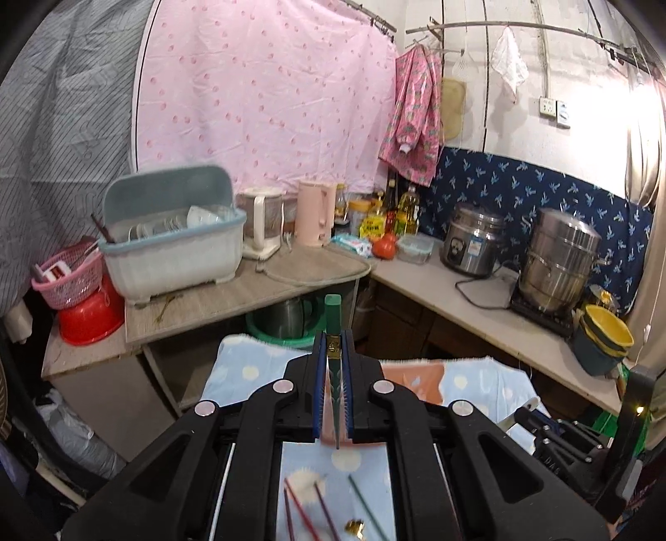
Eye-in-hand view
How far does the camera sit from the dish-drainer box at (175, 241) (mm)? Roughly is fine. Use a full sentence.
The scene depth at the dish-drainer box at (175, 241) is 511 mm.
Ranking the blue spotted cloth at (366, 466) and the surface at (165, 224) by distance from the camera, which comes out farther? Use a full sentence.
Comparing how far the blue spotted cloth at (366, 466) and the surface at (165, 224) are from the camera, the farther is the surface at (165, 224).
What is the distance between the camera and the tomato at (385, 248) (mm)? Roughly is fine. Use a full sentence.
From the lens, the tomato at (385, 248) is about 997 mm away.
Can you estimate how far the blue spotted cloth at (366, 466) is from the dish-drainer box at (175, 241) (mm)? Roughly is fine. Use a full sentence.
The dish-drainer box at (175, 241) and the blue spotted cloth at (366, 466) are 597 mm apart.
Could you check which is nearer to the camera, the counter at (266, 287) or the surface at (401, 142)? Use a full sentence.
Between the counter at (266, 287) and the surface at (401, 142), the one that comes first in depth is the counter at (266, 287).
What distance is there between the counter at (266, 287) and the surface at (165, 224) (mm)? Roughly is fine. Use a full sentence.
The distance from the counter at (266, 287) to the surface at (165, 224) is 373 mm.
